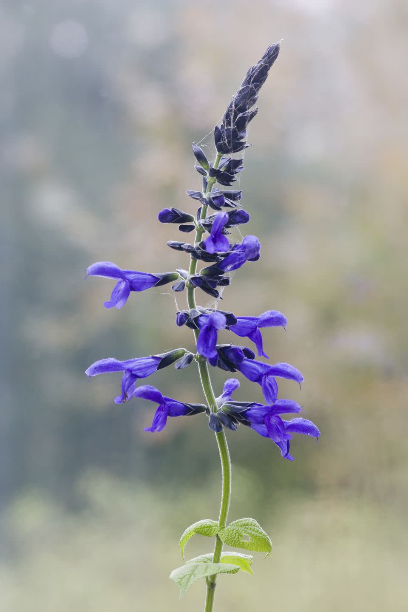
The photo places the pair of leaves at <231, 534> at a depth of 35.6 cm.
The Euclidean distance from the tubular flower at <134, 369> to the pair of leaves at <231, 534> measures 8.5 cm.
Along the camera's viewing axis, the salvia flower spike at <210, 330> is 34.1 cm out.
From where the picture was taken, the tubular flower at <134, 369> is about 36.4 cm away.
